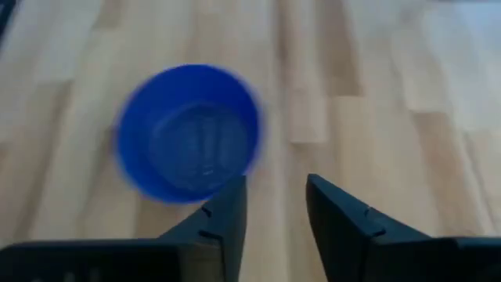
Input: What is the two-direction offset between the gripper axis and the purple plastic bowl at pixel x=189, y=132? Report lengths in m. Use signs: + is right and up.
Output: [-0.073, -0.021]
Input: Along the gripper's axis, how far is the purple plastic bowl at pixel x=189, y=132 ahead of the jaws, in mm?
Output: 134
